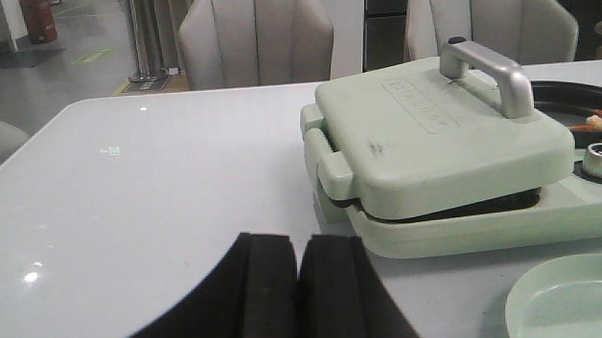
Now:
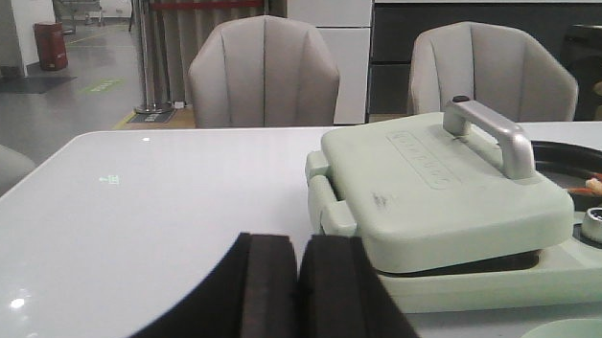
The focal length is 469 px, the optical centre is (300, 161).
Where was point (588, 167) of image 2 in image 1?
[588, 104]
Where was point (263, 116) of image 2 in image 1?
[257, 75]
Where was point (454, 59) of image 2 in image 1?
[451, 5]
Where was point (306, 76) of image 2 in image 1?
[299, 31]
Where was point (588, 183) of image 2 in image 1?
[588, 120]
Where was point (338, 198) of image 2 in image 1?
[334, 149]
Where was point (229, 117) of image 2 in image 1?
[223, 78]
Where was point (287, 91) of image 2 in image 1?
[280, 49]
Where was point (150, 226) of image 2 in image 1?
[147, 190]
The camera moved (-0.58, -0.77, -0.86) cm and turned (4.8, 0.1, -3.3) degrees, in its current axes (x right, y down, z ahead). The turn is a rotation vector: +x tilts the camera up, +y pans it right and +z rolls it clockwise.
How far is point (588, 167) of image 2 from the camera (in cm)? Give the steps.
In image 1: (588, 104)
Lens distortion: small
With the camera's turn undone = (588, 104) rotated by (-4.8, -0.1, 3.3) degrees = (587, 160)
Parallax in y = 160 - 167 = -7 px, too small to triangulate
Depth by eye ~ 57.0 cm
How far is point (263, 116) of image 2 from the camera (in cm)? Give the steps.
In image 1: (257, 75)
Lens distortion: small
With the camera's turn undone = (257, 75) rotated by (-4.8, -0.1, 3.3) degrees = (261, 113)
Parallax in y = 113 - 116 = -3 px, too small to triangulate
Depth by eye ~ 166.1 cm
